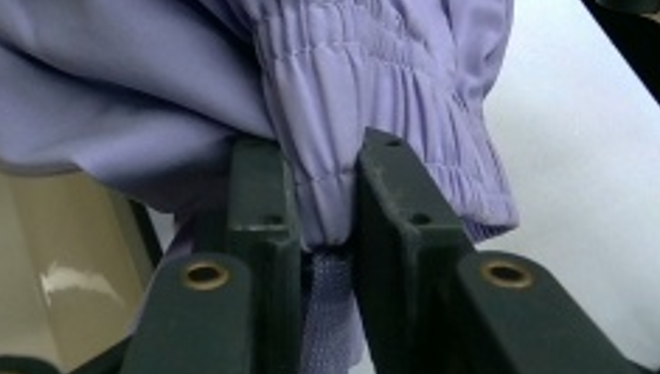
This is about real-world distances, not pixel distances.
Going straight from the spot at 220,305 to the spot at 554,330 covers 3.3 centimetres.
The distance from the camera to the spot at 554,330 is 6.4 centimetres.
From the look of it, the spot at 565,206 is 47.3 centimetres from the camera.
